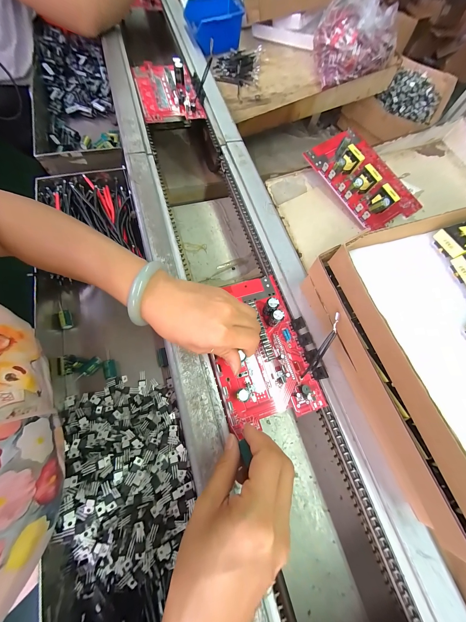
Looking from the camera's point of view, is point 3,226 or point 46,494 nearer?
point 46,494

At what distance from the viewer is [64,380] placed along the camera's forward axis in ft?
0.993

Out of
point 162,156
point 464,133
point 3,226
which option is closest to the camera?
point 3,226

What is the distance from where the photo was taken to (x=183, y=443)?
0.265 m

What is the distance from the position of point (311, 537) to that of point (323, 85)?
2.962 feet

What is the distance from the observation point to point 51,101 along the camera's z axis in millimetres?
480

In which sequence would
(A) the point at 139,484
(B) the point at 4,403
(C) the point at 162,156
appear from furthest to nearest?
(C) the point at 162,156
(A) the point at 139,484
(B) the point at 4,403

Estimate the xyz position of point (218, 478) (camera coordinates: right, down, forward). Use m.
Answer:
(-0.012, 0.144, 0.183)

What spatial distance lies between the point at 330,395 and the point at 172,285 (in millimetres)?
243

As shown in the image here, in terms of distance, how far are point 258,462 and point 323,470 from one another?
0.853 ft

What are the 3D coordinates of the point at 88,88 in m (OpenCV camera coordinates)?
(-0.346, -0.531, 0.508)

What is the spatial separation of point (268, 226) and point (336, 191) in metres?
0.137

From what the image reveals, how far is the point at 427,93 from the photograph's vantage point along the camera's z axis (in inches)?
23.39

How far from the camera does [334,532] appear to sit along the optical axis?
31.7 centimetres

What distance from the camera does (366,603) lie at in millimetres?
293

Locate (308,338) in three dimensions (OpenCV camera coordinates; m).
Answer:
(0.103, 0.037, 0.289)

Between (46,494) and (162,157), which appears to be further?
(162,157)

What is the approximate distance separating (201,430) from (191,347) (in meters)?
0.105

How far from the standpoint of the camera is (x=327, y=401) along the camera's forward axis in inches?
11.07

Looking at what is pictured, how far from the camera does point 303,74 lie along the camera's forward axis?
52.1 cm

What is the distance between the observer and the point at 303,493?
330mm

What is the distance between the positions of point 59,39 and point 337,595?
4.226ft
